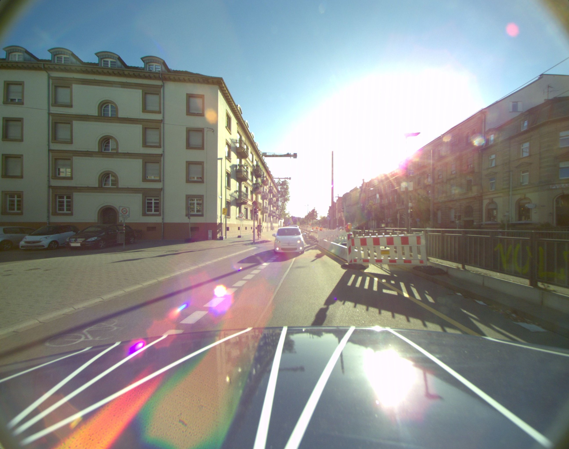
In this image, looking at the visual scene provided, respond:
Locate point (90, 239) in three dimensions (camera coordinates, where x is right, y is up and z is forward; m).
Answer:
(-11.94, -0.81, 12.24)

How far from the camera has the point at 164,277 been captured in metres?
6.72

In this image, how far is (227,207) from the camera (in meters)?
22.3

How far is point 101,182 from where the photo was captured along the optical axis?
1792 cm

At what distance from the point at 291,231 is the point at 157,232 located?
13.3 metres

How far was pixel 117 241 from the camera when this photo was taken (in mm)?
14078

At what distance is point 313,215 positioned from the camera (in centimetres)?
4857

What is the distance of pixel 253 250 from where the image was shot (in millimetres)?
13833

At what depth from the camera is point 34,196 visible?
56.8 ft

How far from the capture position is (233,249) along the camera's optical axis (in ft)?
44.5

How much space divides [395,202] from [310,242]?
49161 millimetres

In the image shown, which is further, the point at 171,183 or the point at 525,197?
the point at 525,197

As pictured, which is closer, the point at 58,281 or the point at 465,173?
the point at 58,281

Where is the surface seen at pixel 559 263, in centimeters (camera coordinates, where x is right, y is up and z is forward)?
(422, -57, 309)

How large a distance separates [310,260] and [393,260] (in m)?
3.59

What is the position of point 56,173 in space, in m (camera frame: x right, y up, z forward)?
(-20.15, 4.68, 17.58)

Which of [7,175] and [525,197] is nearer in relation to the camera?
[7,175]

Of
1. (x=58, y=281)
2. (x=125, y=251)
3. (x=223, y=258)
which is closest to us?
(x=58, y=281)

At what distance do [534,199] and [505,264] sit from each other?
32547mm

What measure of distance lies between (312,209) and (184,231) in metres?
44.3

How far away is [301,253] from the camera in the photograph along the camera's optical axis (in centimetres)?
1175

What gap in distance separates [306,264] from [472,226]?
115 feet

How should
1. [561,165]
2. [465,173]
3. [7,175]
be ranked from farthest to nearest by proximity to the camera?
[465,173]
[561,165]
[7,175]
